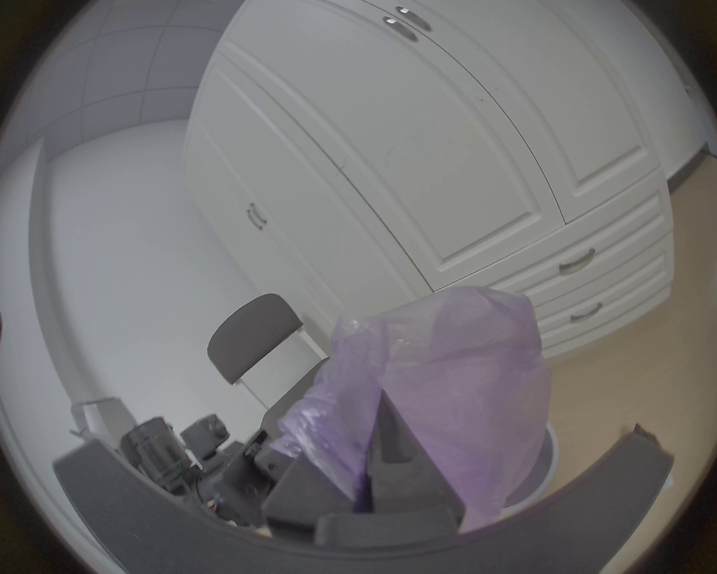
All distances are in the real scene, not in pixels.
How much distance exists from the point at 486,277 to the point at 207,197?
128.3cm

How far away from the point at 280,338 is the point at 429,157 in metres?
0.76

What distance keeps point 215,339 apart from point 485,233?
94.9cm

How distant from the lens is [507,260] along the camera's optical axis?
413 millimetres

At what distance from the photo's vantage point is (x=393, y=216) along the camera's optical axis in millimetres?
496

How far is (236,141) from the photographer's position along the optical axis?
0.56 m

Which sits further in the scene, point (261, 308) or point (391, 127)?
point (261, 308)

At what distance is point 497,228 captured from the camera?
0.39 m

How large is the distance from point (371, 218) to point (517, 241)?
15.21 inches

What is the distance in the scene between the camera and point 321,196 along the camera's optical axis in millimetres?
554

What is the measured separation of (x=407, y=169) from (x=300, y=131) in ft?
1.12

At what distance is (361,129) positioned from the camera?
1.323 feet

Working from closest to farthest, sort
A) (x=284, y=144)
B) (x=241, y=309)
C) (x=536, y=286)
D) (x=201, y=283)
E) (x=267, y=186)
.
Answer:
(x=536, y=286) → (x=284, y=144) → (x=267, y=186) → (x=241, y=309) → (x=201, y=283)

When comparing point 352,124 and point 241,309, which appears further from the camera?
point 241,309

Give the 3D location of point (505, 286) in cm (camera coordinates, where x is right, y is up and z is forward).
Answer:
(39.9, 0.3, 44.8)

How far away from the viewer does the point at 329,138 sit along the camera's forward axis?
446 millimetres

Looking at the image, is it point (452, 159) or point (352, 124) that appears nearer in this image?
point (452, 159)

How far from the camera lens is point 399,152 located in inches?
15.85

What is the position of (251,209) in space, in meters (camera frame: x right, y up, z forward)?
(-0.438, 0.321, 0.701)

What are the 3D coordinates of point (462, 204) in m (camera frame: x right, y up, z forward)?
(0.248, 0.198, 0.404)

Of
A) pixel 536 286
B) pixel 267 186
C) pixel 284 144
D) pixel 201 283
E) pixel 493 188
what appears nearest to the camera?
pixel 493 188

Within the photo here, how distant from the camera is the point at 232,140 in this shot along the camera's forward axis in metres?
0.57

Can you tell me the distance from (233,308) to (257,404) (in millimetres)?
517
